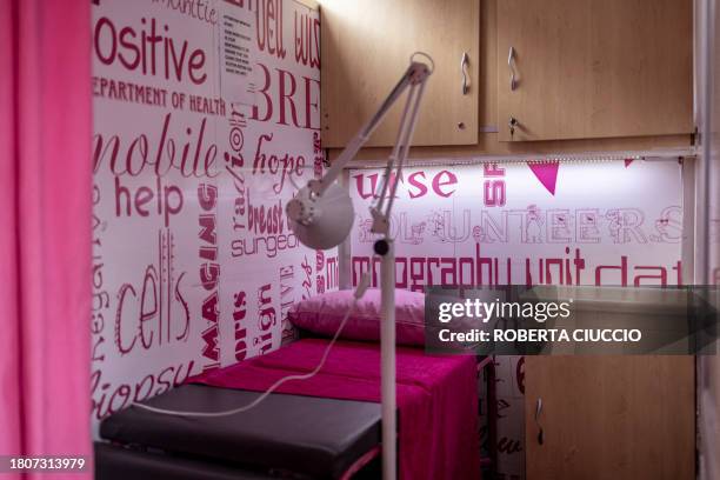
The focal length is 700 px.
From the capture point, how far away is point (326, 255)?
312 cm

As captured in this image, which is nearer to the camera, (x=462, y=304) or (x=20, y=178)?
(x=20, y=178)

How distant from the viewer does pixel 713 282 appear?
6.61ft

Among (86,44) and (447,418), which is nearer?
(86,44)

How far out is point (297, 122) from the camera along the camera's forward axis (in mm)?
2848

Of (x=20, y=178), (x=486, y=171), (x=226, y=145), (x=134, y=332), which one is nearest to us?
(x=20, y=178)

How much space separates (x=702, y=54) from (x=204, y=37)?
1.60 metres

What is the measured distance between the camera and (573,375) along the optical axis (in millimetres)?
2533

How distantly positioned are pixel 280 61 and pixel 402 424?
150cm

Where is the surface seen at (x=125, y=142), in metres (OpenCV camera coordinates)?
(-0.67, -0.28, 2.00)

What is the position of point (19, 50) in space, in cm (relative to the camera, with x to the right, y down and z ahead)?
(-71, -39, 145)

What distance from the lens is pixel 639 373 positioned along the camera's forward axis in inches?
97.6

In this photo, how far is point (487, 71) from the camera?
272cm

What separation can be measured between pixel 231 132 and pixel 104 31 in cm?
61

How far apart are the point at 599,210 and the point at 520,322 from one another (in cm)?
56

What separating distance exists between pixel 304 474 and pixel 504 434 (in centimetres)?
161

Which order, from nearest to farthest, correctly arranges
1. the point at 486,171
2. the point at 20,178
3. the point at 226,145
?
the point at 20,178
the point at 226,145
the point at 486,171

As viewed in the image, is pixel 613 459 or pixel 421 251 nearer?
pixel 613 459

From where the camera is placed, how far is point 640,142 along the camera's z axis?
8.38 feet

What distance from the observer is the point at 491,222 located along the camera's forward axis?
9.87ft

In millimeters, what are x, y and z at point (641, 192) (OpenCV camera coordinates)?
(1125, -190, 2793)

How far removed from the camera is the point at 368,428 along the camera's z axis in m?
1.79

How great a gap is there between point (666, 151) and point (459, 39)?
0.89 meters
